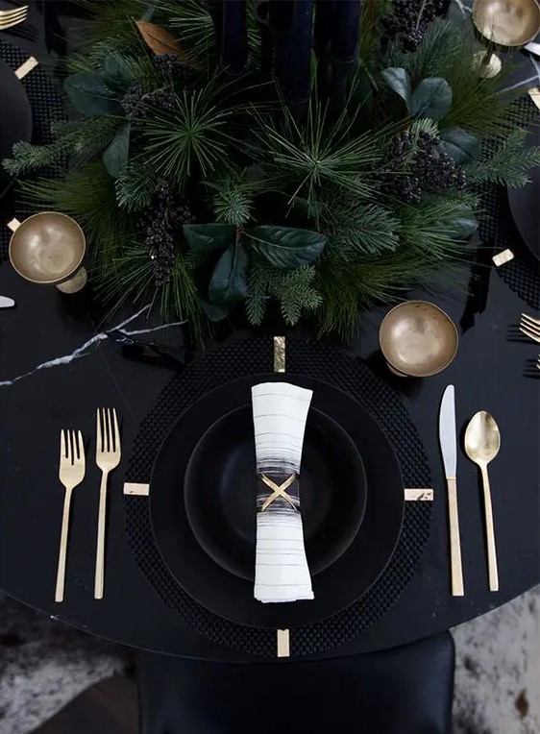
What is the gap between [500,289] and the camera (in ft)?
2.03

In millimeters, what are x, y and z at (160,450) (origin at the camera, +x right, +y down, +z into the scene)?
(-98, 75, 567)

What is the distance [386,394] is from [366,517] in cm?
12

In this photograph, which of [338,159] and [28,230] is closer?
[338,159]

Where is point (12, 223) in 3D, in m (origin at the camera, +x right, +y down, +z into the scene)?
(-0.25, -0.14, 0.61)

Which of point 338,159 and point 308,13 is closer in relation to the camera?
point 308,13

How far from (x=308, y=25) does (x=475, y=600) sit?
1.60 feet

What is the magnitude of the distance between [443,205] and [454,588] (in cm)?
34

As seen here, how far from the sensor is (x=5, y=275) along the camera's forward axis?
612 millimetres

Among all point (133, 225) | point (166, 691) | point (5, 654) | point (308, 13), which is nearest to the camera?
point (308, 13)

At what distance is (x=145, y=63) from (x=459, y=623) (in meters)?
0.54

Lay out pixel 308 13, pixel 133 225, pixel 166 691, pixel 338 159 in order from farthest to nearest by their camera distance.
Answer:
pixel 166 691 > pixel 133 225 > pixel 338 159 > pixel 308 13

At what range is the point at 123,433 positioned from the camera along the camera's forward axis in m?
0.59

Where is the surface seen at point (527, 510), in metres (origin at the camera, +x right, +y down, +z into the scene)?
(0.24, 0.13, 0.59)

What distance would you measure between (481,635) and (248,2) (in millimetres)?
919

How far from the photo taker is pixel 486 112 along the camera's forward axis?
53 centimetres

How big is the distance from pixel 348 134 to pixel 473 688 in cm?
87

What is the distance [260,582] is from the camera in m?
0.50

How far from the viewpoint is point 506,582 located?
0.58m

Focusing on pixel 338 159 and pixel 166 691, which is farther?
pixel 166 691

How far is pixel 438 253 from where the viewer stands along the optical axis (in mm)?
527

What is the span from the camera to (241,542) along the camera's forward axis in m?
0.56

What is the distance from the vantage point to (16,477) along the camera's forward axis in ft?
1.94
